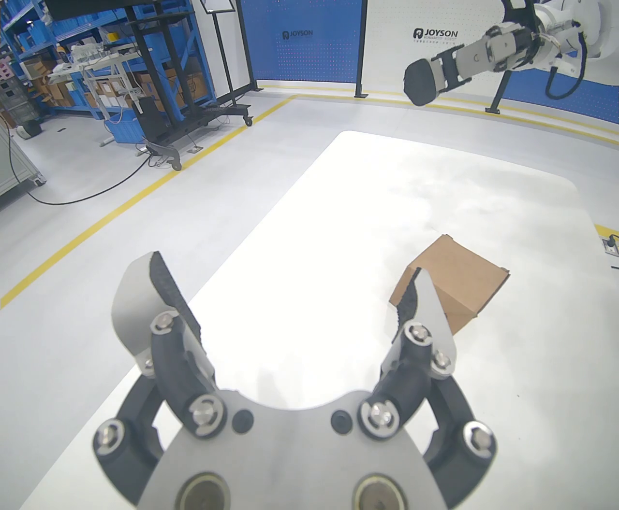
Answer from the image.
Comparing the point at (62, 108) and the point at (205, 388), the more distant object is the point at (62, 108).
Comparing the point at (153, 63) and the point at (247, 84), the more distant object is the point at (247, 84).
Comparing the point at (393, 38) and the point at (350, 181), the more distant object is the point at (393, 38).
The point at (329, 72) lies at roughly 2.68 m from the camera.
